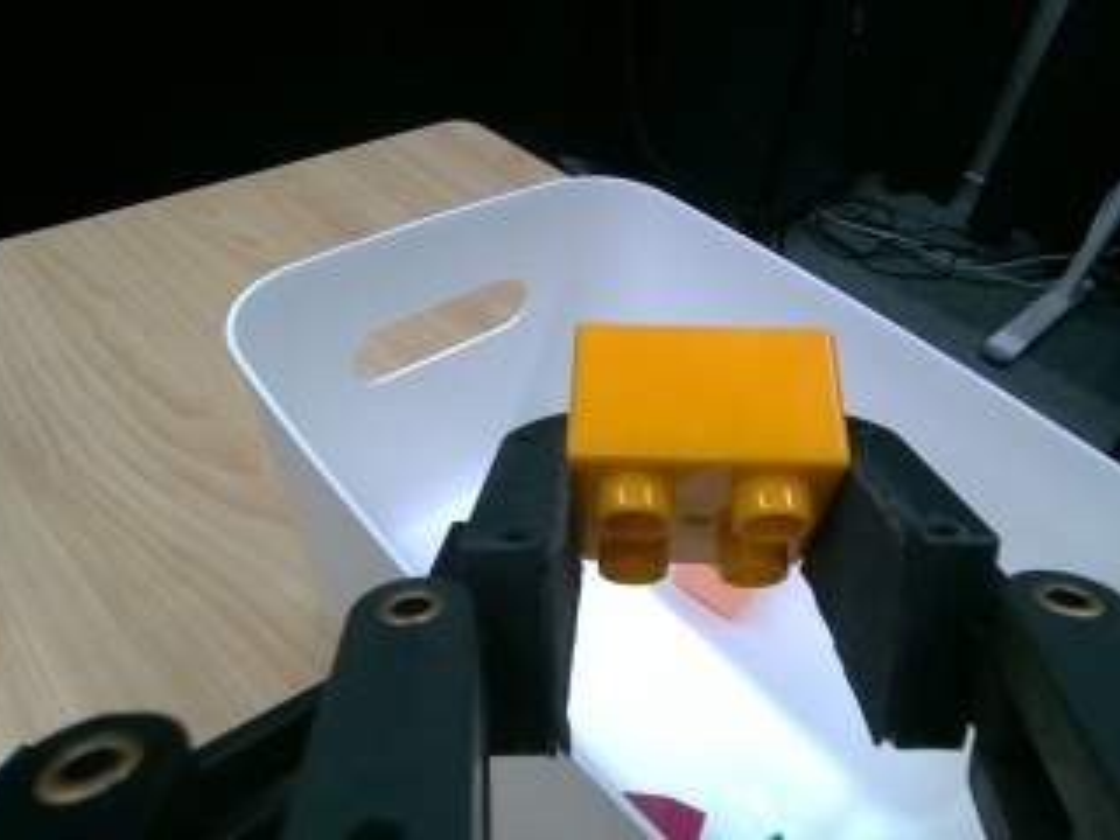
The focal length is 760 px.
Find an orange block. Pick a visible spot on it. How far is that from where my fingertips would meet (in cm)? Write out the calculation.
Where the fingertips would meet: pixel (692, 478), depth: about 11.2 cm
Orange block: pixel (708, 442), depth: about 8.8 cm
Ahead = object depth - fingertip depth = 8.8 - 11.2 = -2.4 cm
Right of the fingertips: about 0.0 cm
Down from the fingertips: about -0.6 cm
Straight-line distance = sqrt(ahead^2 + right^2 + down^2) = sqrt((-2.4)^2 + 0.0^2 + (-0.6)^2) = 2.5 cm
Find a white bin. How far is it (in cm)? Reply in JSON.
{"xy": [719, 726], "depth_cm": 30.5}
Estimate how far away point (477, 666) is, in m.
0.060
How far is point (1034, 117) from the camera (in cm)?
182.1
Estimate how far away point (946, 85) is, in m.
1.941
